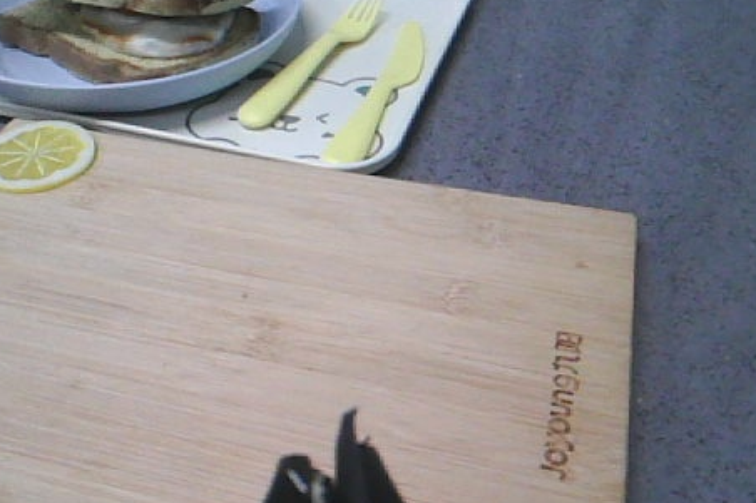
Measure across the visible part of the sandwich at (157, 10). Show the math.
Physical size ≈ 15.5 cm
Edges: (7, 10), (253, 10)
Size in pixels = 253 − 7 = 246 px
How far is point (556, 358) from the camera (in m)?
0.324
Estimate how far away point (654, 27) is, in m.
0.552
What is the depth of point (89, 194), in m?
0.406
